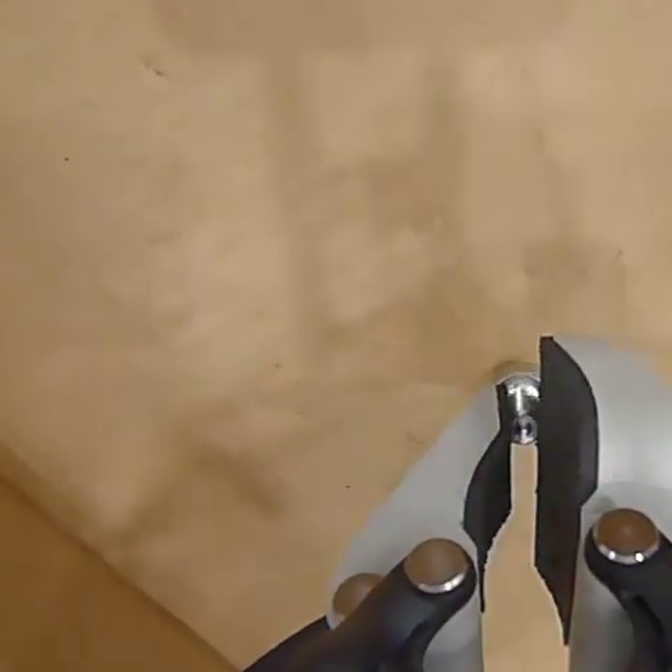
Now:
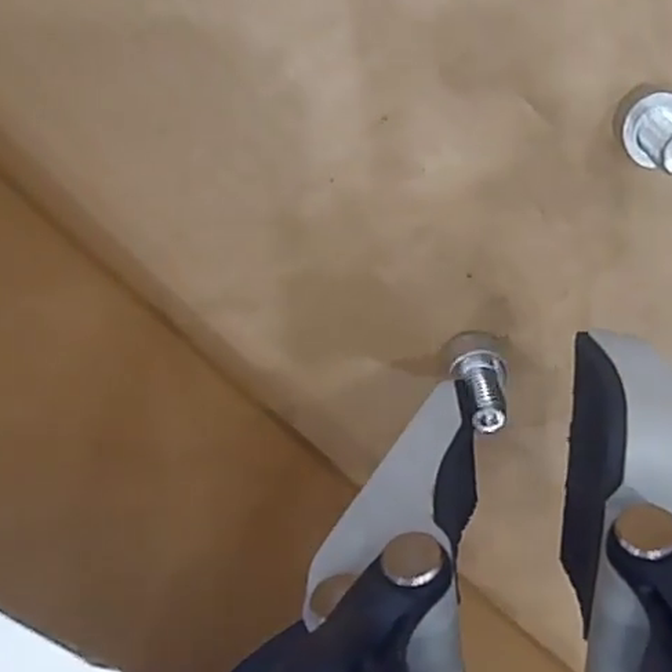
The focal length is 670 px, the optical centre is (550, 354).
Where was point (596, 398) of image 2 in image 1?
moved
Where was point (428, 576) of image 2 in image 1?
on the gripper
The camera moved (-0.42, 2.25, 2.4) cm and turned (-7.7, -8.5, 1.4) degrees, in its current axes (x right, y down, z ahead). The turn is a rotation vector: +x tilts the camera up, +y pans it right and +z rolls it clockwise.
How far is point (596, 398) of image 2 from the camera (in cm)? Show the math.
In image 1: it moved, so can't triangulate
Depth ≈ 11.2 cm
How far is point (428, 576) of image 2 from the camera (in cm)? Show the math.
In image 1: it moves with the camera, so can't triangulate
Depth ≈ 8.4 cm
